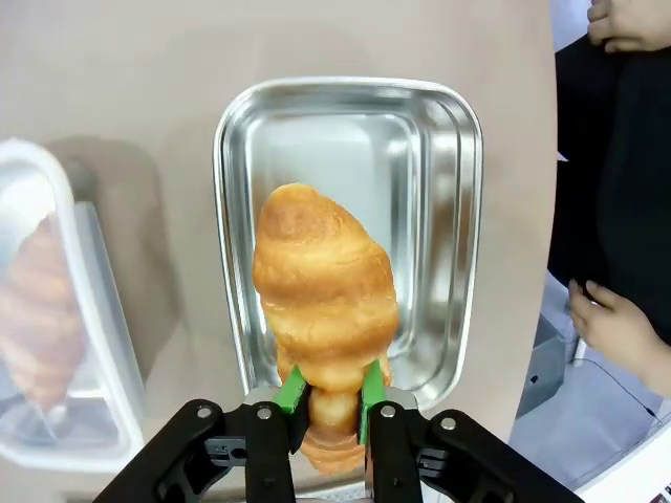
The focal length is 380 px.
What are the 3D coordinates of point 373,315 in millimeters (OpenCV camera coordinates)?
(12, 18, 118)

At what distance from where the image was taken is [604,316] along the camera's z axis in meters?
0.382

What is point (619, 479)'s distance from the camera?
529 mm

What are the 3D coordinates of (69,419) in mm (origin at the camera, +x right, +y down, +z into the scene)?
(-182, 110, 196)

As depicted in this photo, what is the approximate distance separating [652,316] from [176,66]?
52.1 cm

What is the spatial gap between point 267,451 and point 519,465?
0.062 meters

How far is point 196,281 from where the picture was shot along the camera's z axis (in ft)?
0.719

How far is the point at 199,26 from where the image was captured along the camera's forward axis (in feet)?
0.573

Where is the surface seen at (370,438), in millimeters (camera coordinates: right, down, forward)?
(9, 46, 89)

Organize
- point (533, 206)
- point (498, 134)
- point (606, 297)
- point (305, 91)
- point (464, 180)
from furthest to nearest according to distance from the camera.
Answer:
point (606, 297), point (533, 206), point (498, 134), point (464, 180), point (305, 91)

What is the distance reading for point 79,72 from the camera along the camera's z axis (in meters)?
0.164

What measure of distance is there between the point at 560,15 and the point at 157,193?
5.388ft

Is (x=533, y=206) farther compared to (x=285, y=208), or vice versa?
(x=533, y=206)

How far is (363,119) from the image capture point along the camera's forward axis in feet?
0.689

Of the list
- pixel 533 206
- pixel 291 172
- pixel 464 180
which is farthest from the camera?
pixel 533 206

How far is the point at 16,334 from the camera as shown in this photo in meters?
0.155

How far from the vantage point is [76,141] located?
0.177 m

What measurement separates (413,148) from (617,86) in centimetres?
29.6

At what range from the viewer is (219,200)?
0.505 ft

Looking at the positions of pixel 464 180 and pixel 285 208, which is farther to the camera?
pixel 464 180

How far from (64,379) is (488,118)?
32.3cm
